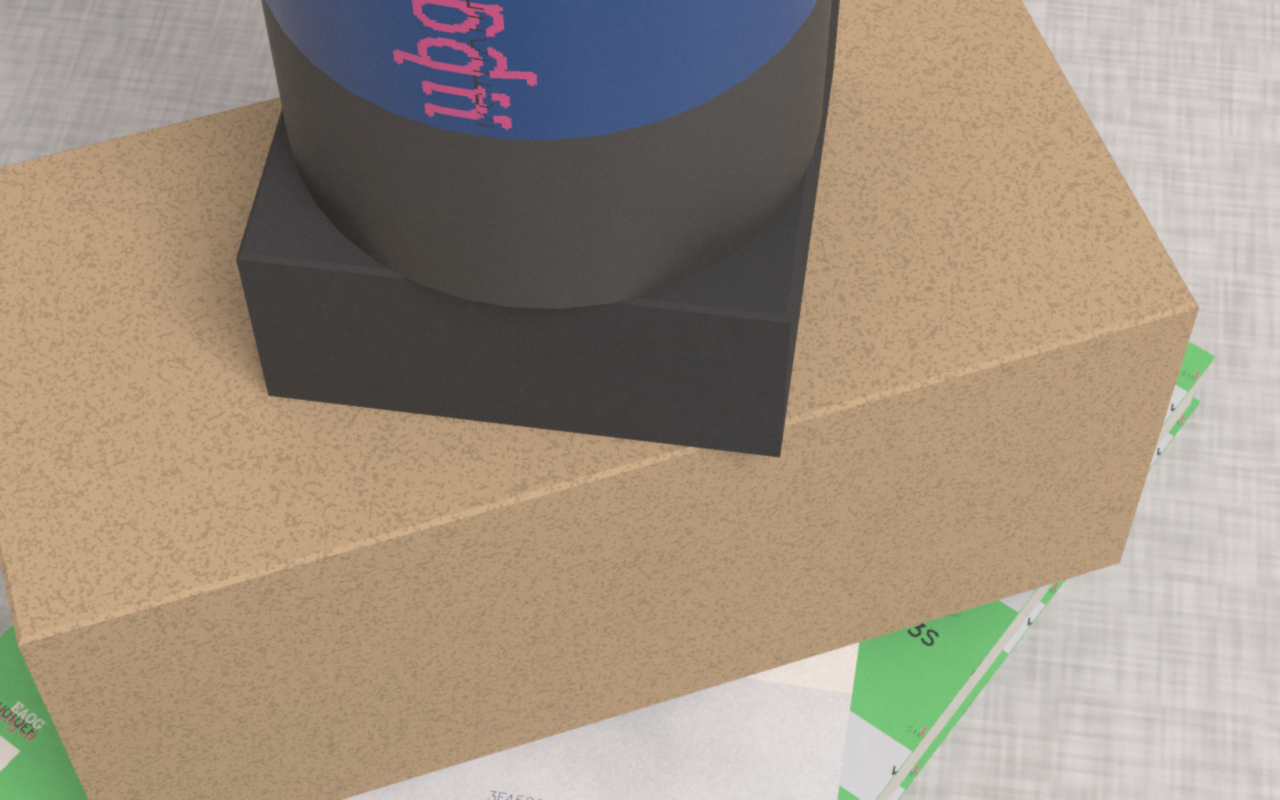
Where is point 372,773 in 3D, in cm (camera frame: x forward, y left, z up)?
(46.2, 5.1, -7.1)

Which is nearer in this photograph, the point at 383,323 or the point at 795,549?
the point at 383,323

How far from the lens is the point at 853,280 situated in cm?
42.5

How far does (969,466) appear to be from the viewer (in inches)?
17.37

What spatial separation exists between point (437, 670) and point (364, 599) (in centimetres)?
3.3

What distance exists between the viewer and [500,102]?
0.333 m

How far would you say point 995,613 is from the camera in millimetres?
505

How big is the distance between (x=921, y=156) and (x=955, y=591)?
92 millimetres

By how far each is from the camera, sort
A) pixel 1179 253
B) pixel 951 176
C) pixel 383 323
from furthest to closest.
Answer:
pixel 1179 253, pixel 951 176, pixel 383 323

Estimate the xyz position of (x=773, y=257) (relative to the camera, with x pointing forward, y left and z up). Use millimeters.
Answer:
(378, -21, 22)

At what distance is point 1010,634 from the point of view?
1.700 ft

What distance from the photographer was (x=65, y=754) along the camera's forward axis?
48.8cm

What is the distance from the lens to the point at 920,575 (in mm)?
470

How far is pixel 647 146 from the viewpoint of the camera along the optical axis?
13.59 inches

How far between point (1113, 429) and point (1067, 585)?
8.9 cm

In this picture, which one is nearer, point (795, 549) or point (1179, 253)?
point (795, 549)

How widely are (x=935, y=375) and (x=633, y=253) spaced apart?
73mm

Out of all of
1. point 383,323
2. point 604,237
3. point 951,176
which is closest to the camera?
point 604,237

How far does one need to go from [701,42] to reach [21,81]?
329mm

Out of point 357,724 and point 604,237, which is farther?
point 357,724

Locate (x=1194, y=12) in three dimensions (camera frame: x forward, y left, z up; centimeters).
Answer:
(62.5, -14.3, 10.0)

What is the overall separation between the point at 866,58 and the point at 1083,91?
0.171 metres

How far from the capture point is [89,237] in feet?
1.416
